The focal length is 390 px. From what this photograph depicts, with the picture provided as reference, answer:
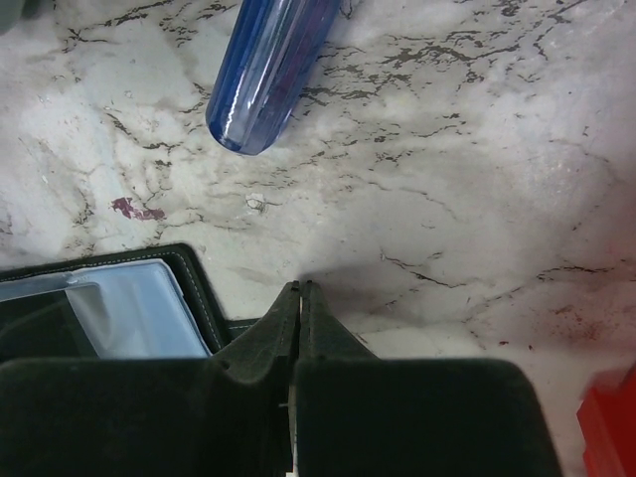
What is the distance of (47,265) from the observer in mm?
193

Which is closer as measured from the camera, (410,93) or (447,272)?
(410,93)

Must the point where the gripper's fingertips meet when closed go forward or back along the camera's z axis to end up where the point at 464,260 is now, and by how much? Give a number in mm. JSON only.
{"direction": "back", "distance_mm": 21}

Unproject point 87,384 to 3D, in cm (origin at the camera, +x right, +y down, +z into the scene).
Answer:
(-2.0, 1.2, 3.2)

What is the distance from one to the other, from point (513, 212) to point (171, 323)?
14.5cm

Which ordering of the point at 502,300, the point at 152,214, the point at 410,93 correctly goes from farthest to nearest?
the point at 152,214
the point at 502,300
the point at 410,93

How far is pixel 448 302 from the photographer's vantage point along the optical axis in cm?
13.7

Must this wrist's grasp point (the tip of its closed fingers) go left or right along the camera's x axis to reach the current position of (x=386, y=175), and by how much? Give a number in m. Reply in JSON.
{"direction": "right", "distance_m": 0.026}

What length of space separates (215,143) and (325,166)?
0.131ft

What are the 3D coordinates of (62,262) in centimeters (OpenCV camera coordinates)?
(-12.7, 1.1, 18.9)

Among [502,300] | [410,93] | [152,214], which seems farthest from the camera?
[152,214]

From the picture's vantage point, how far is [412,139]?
11.5 cm

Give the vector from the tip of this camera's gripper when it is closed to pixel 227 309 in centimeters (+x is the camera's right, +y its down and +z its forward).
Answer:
(-3.5, 1.0, 2.1)

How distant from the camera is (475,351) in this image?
0.143 metres

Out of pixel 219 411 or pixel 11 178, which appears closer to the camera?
pixel 219 411

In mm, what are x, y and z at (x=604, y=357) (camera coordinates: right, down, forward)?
(95, 39, 129)

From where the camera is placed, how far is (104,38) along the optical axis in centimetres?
12.8

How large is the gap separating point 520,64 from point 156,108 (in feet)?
0.375

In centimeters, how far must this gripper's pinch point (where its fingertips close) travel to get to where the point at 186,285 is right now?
5.3

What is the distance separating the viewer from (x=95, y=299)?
0.180m

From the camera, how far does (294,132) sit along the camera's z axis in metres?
0.125

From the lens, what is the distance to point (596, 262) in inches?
4.56

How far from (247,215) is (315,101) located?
0.049m

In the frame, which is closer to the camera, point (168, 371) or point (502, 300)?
point (168, 371)

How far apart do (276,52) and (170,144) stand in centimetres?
5.9

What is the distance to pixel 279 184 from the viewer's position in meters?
0.135

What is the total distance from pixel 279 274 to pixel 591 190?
106 millimetres
